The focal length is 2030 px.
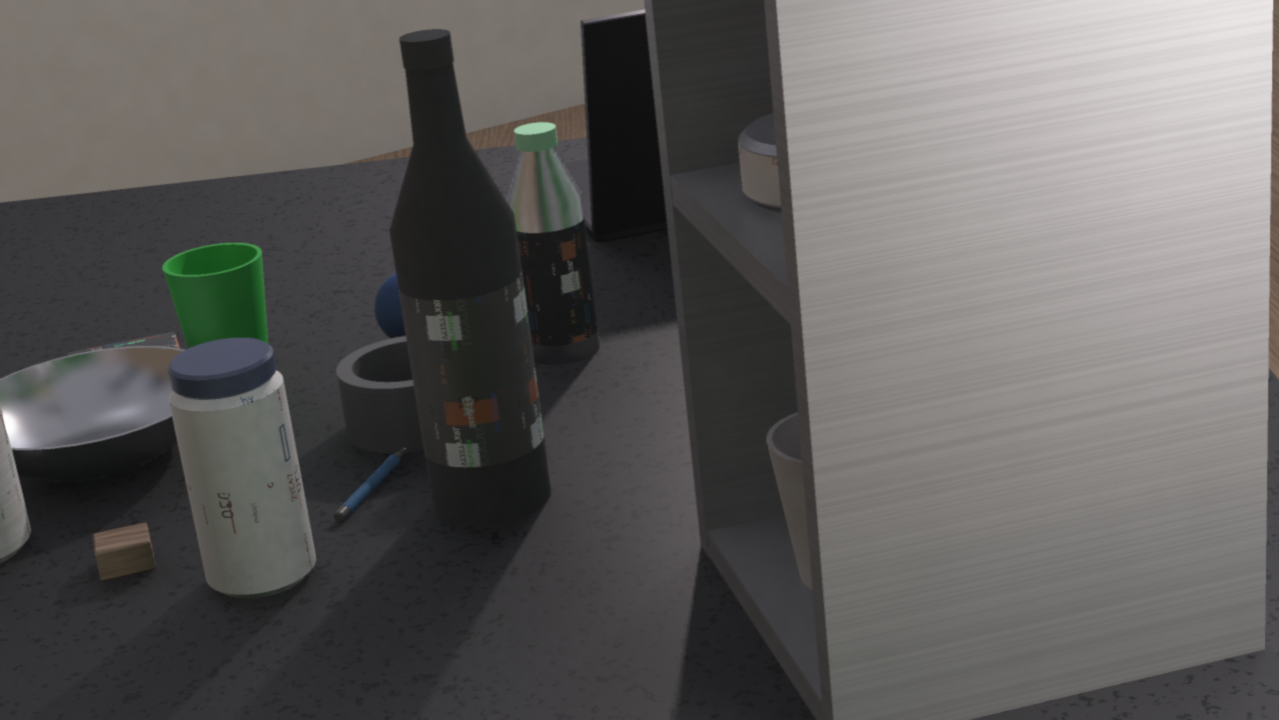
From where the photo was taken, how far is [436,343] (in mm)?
1220

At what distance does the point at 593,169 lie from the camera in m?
1.706

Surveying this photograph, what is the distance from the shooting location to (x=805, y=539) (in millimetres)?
1089

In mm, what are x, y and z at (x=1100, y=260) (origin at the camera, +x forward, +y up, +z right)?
(935, 46, 212)

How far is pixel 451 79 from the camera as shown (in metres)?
1.188

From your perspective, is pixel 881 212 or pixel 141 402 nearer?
pixel 881 212

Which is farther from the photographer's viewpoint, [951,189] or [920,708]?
[920,708]

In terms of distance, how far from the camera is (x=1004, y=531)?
3.189ft

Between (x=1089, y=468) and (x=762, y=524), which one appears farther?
(x=762, y=524)

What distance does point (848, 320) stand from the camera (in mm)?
913

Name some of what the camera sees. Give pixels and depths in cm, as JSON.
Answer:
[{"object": "jar", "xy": [241, 467], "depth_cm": 116.7}, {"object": "pen", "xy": [368, 487], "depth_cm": 131.8}]

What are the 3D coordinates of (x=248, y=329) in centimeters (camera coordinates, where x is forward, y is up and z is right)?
(147.9, 2.2, -28.5)

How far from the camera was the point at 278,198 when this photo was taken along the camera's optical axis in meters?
1.978

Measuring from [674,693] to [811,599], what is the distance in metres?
0.096

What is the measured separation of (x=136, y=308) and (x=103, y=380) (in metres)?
0.238

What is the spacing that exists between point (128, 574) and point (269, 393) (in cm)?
17.2

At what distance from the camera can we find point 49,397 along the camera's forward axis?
4.838ft

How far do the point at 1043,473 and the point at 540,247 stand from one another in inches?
22.82
